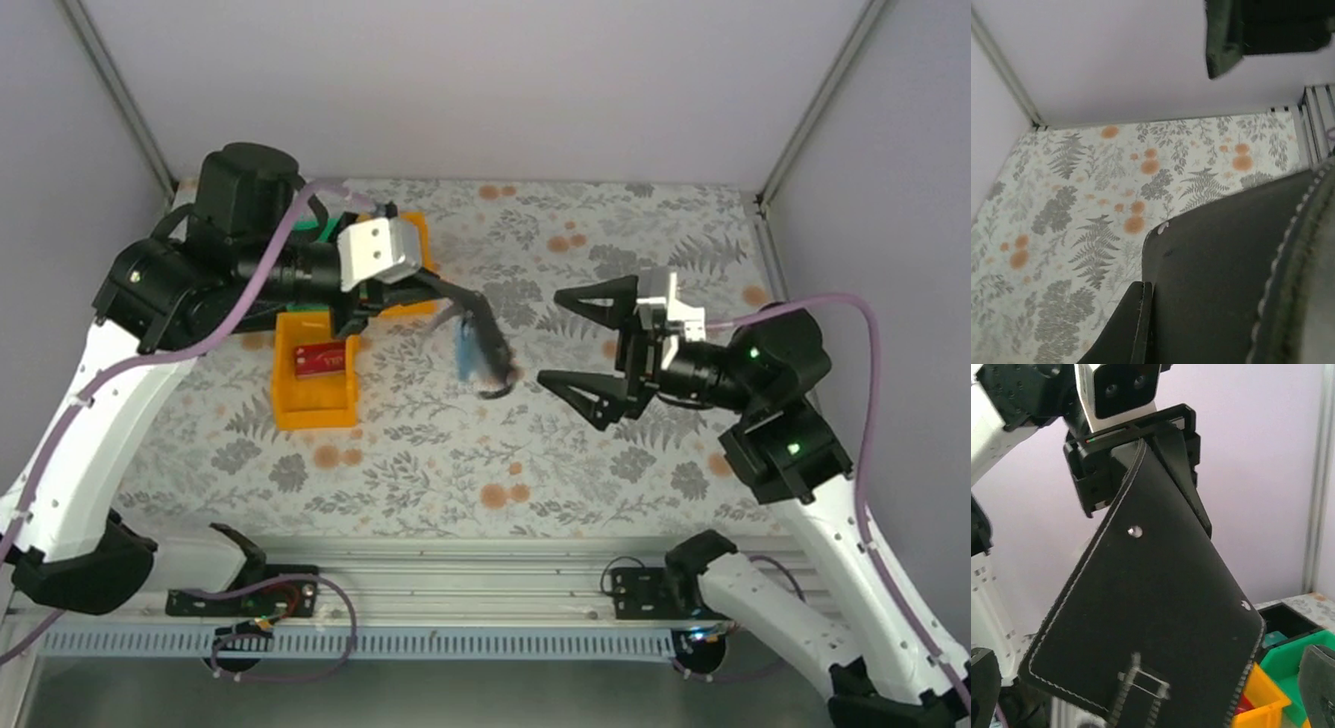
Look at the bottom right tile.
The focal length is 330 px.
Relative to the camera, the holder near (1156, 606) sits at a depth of 12.6 centimeters.
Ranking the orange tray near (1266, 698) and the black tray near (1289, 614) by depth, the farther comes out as the black tray.
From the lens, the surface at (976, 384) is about 30.7 centimeters away.
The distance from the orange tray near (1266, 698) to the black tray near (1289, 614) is 25.0 centimeters.
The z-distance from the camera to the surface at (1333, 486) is 84.1 centimeters.
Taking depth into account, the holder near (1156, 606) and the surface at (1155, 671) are 2.4 centimeters apart.
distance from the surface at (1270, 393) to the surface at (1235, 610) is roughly 76.0 centimeters
